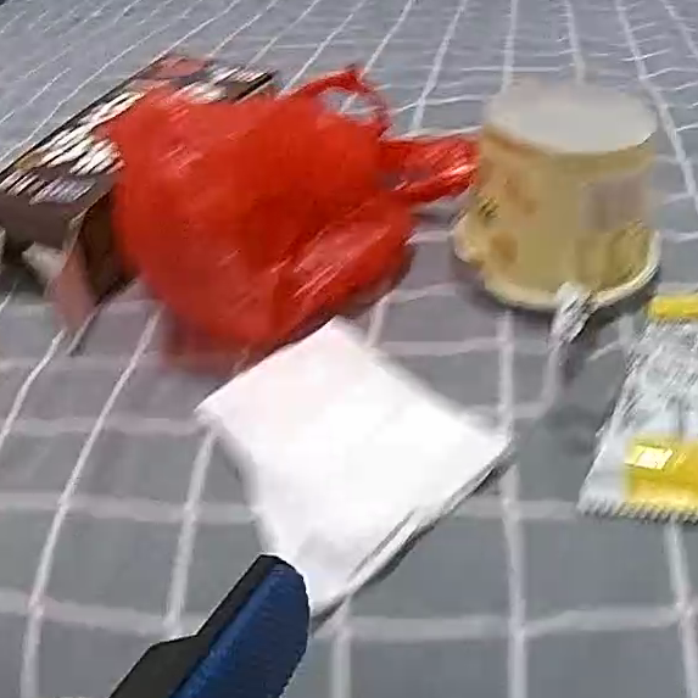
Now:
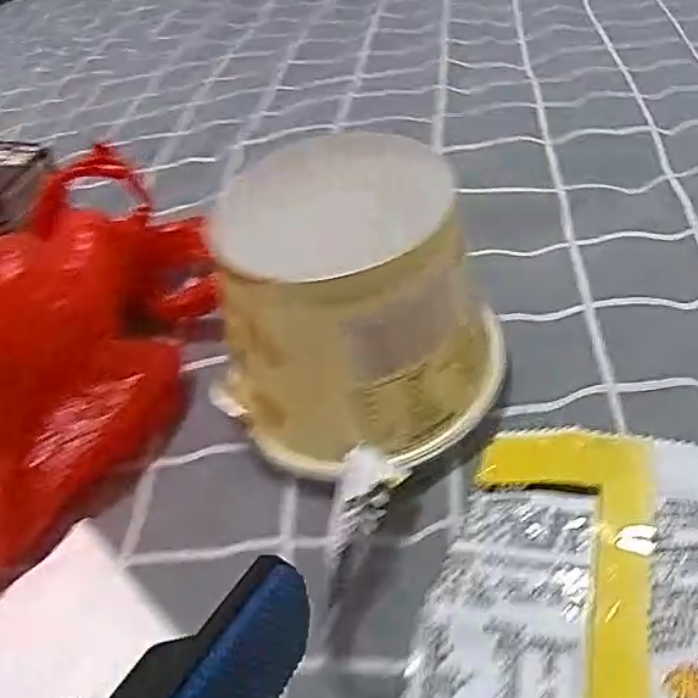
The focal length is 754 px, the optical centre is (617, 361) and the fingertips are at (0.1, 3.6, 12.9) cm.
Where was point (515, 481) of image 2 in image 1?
[676, 314]
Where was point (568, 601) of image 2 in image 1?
out of view
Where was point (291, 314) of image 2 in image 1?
[549, 176]
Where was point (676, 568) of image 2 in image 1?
out of view
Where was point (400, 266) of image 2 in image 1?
[626, 155]
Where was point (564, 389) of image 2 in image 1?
out of view
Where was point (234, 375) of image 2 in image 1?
[470, 231]
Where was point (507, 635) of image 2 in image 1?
[676, 396]
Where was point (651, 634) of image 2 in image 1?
out of view
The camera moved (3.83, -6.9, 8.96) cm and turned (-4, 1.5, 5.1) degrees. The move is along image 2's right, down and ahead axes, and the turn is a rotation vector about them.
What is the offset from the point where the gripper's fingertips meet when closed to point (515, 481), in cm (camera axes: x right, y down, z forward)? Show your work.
Same point in image 1: (676, 314)
Lens distortion: small
With the camera's turn undone = (676, 314) rotated by (4, -1.5, -5.1) degrees = (650, 257)
Parallax in y = 257 - 481 = -224 px
Pixels from centre = 257 - 361 = -104 px
Depth = (focal length · move down - pixels from centre · move ahead) / parallax = (754 · (-6.9) - (-104) · 8.96) / (-224) = (-5202.6 - (-931.84)) / (-224) = -4270.76 / (-224) = 19.1 cm
Right of the camera = (x - centre x) · depth / focal length = (515 - 617) · 19.1 / 754 = -2.6 cm
Down from the camera = (y - centre y) · depth / focal length = (481 - 361) · 19.1 / 754 = 3.0 cm
From the fingertips = (right, down, depth) - fingertips = (-2.6, 3.0, 19.1) - (0.1, 3.6, 12.9) = (-2.7, -0.6, 6.2) cm
Between the fingers? no
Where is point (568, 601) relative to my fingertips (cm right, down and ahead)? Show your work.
Same point in image 1: out of view, so can't triangulate
Depth by eye ≈ 16.8 cm
Right of the camera ≈ -1.1 cm
Down from the camera ≈ 5.5 cm
From the fingertips = (right, down, depth) - fingertips = (-1.1, 5.5, 16.8) - (0.1, 3.6, 12.9) = (-1.2, 1.9, 3.9) cm
Between the fingers? no
